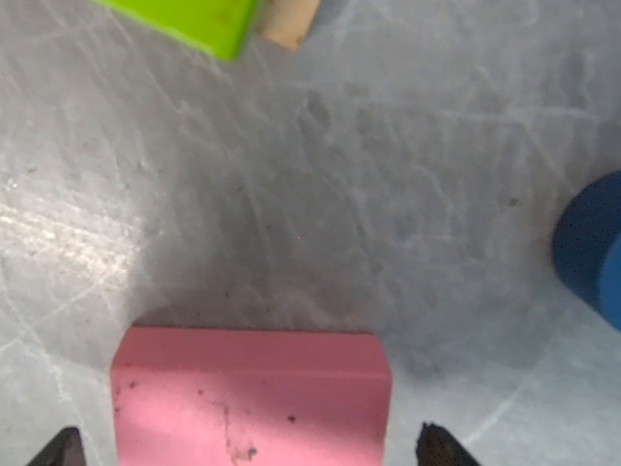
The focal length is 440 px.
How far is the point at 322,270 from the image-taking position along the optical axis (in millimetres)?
104

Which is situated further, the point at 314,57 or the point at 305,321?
the point at 305,321

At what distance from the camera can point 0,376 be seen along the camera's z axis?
4.20 inches

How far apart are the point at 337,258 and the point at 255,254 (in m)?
0.019

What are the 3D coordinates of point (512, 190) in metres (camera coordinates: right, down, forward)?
(0.043, -0.009, 0.101)

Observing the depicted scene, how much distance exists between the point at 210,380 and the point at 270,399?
0.013m

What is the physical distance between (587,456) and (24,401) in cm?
14.8

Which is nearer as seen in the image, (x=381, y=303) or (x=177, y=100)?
(x=177, y=100)

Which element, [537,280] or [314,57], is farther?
[537,280]

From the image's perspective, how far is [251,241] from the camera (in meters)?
0.100

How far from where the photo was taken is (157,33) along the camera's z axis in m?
0.082

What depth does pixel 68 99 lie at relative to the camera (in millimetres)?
84

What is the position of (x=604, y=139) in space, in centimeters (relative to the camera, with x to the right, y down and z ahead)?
(6.0, -1.9, 9.9)

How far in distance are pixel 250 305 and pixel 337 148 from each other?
4.0cm

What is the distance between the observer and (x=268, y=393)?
0.097 m

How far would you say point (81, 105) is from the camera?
3.35 inches

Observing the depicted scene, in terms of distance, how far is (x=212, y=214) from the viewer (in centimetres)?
9.7
